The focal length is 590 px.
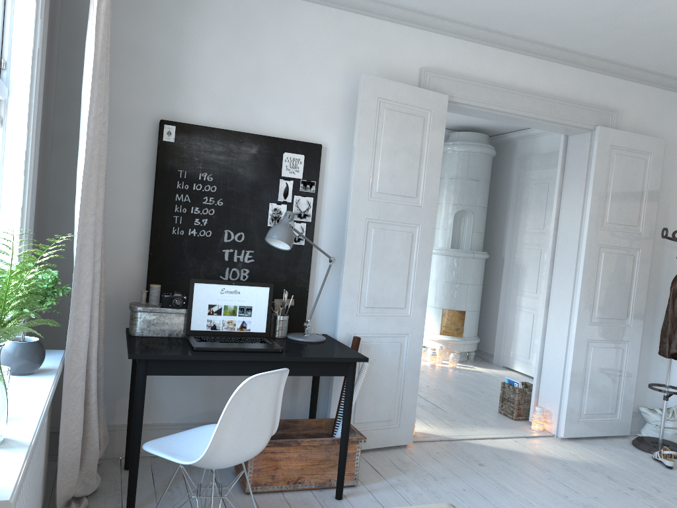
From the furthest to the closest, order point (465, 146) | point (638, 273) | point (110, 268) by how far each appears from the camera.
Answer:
point (465, 146), point (638, 273), point (110, 268)

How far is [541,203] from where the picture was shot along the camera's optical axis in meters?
6.56

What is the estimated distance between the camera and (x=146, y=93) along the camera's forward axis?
3244 millimetres

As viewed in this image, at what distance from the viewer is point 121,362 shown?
3309mm

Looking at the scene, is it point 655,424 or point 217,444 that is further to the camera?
point 655,424

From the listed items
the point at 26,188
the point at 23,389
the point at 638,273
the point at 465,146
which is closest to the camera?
the point at 23,389

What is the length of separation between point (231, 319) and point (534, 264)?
14.6 ft

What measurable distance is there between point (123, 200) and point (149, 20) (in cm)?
100

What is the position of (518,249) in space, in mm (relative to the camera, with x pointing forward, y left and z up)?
(6865, -2110, 176)

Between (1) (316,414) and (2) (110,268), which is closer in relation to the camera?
(2) (110,268)

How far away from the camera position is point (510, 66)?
4069 mm

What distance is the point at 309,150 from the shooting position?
3.55 m

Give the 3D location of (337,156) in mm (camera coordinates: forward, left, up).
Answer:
(3670, 6, 678)

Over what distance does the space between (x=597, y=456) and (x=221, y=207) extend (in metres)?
3.10

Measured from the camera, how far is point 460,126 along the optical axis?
7.00 meters

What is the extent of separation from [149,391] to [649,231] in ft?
12.5

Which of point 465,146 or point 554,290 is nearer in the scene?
point 554,290

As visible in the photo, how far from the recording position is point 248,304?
315 cm

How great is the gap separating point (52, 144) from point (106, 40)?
2.98 feet

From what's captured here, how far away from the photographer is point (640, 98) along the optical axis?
4508mm

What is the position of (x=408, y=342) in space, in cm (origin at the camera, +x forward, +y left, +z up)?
(385, -46, -51)

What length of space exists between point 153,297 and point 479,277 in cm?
473

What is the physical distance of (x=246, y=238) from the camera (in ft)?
11.3
